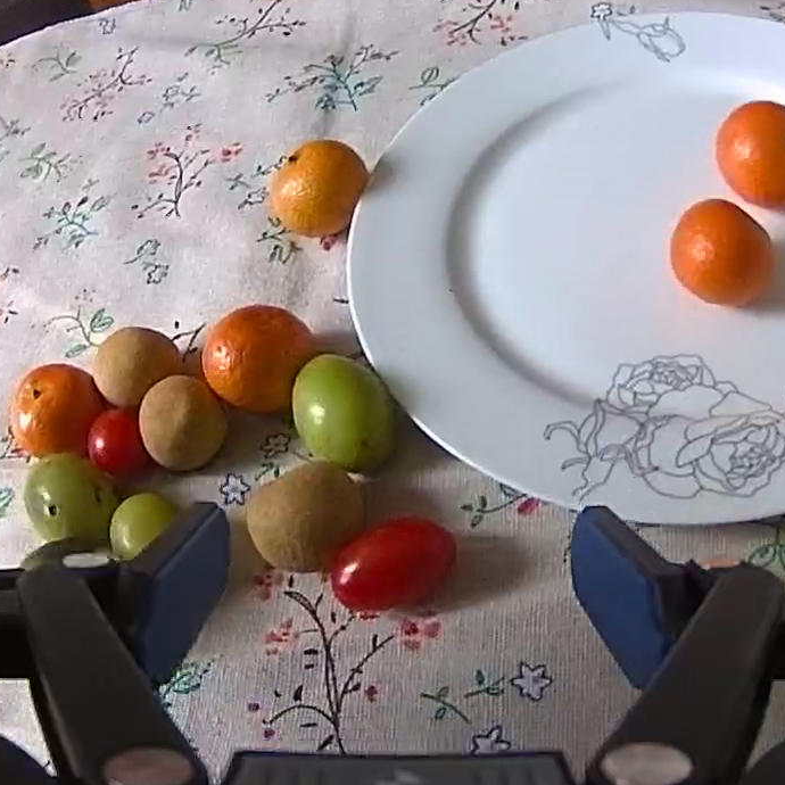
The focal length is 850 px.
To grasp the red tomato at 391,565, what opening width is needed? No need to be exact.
2 centimetres
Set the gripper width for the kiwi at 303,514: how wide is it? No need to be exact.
3 centimetres
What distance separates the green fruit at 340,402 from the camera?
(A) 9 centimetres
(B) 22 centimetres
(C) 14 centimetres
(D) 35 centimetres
(B)
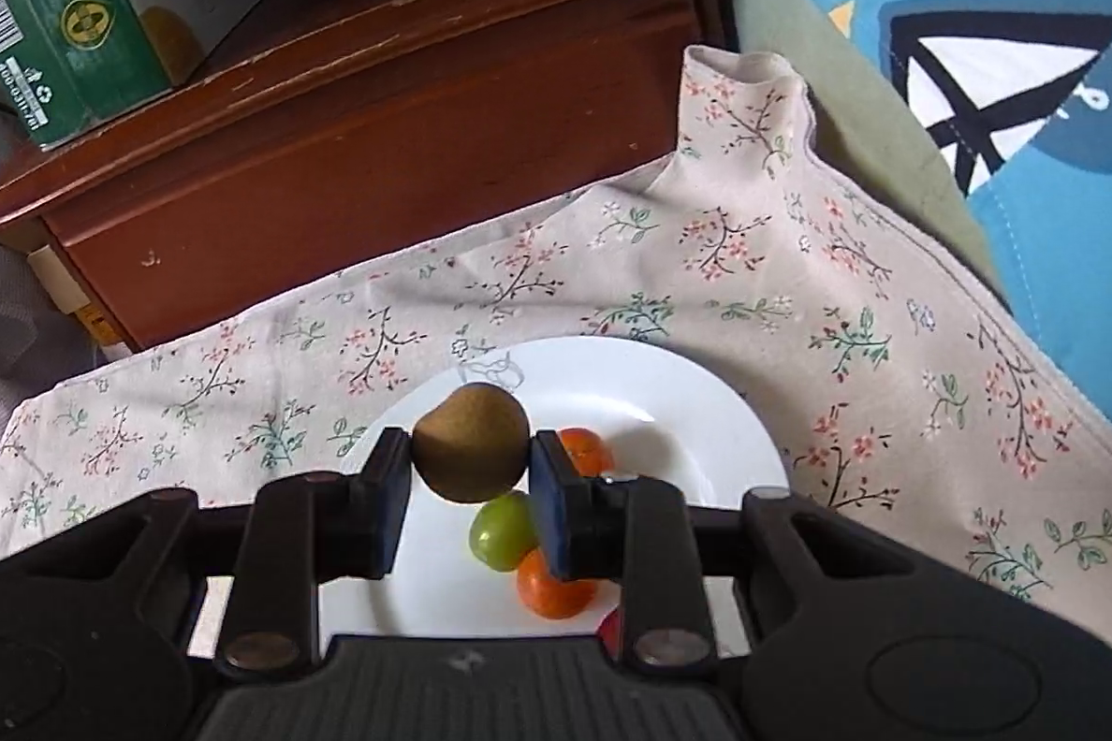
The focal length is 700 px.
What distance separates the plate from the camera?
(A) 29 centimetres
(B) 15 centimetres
(A)
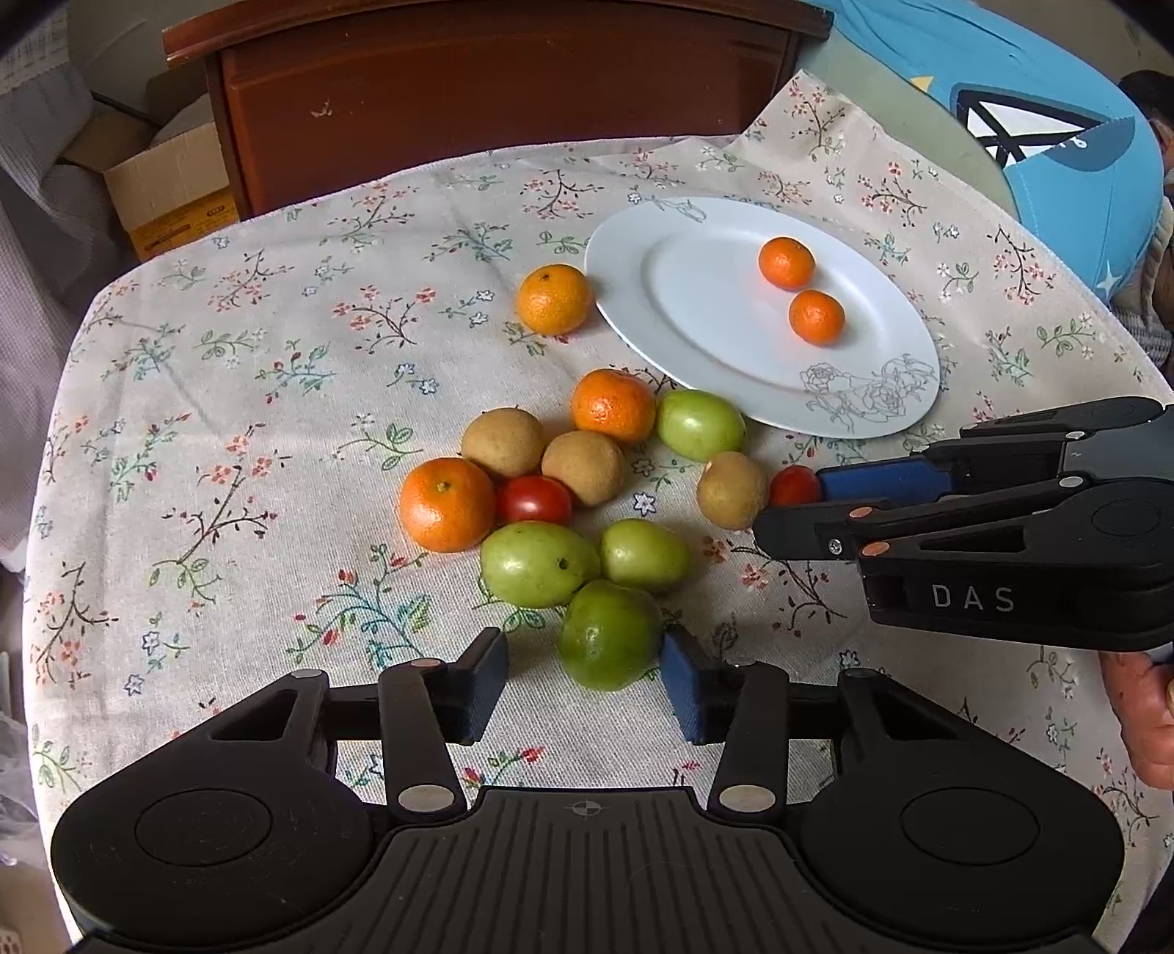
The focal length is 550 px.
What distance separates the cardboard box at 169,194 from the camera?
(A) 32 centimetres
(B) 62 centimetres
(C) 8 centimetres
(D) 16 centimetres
(A)
